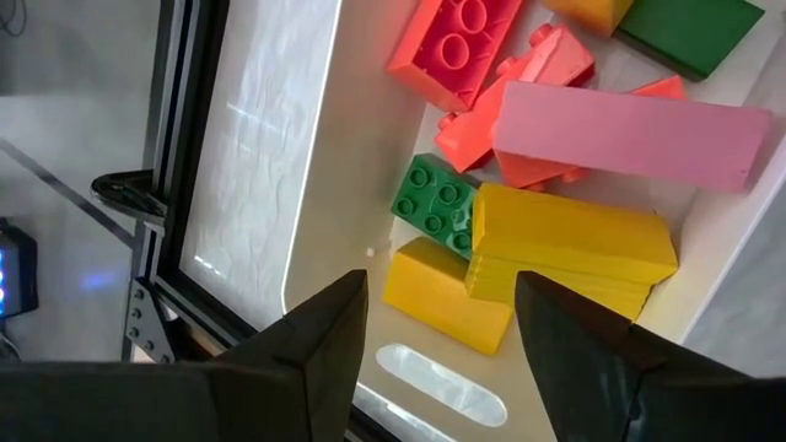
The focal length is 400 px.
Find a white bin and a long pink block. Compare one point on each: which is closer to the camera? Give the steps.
White bin: at (377, 122), depth ≈ 16.9 cm
Long pink block: at (689, 141), depth ≈ 12.0 cm
Depths: 12.0 < 16.9
Closer to the camera: long pink block
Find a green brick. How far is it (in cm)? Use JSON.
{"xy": [685, 32], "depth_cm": 14.2}
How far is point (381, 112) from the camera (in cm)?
16.9
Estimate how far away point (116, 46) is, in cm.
157.9
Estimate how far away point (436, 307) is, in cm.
18.9
